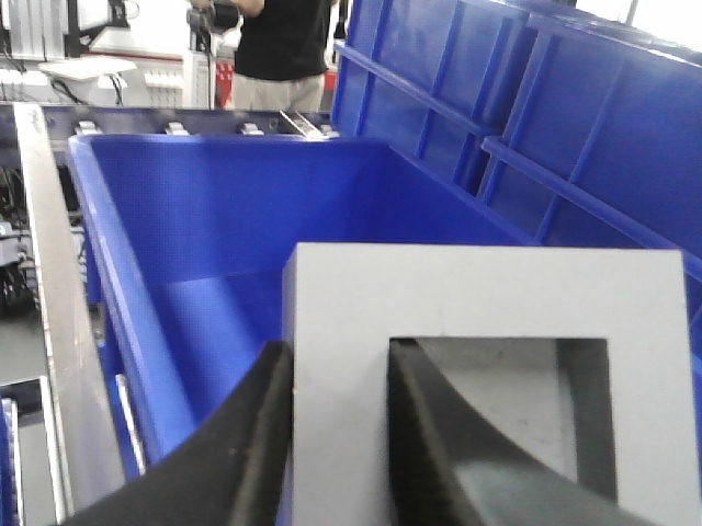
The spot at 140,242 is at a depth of 54 cm.
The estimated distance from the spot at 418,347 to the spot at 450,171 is 76 cm.
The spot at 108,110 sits 96 cm from the camera.
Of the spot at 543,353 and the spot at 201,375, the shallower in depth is the spot at 543,353.
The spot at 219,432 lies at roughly 8 cm from the camera.
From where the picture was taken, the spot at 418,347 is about 10 cm away.
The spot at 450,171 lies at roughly 84 cm from the camera.
